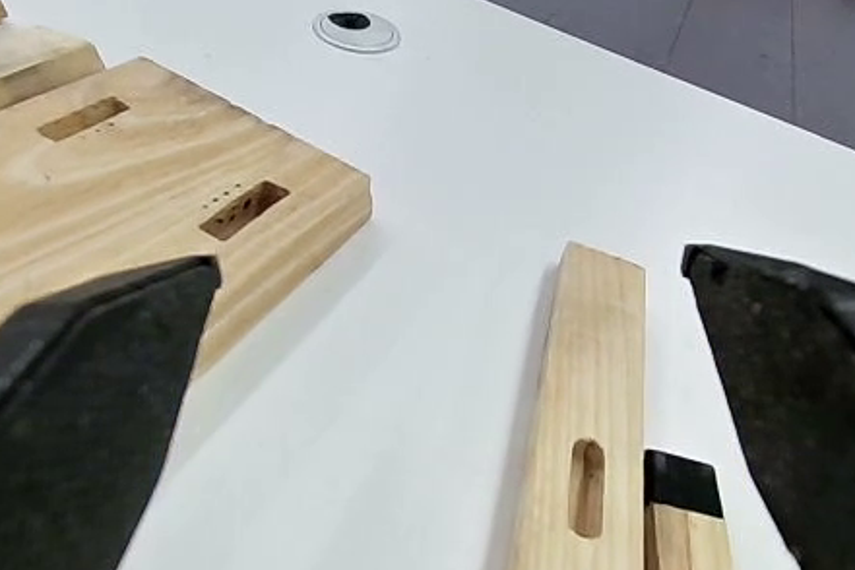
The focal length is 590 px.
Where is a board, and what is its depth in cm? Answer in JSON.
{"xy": [576, 569], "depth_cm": 15.2}
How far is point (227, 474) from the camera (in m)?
0.177
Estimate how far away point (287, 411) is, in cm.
19.4
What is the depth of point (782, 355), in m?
0.073
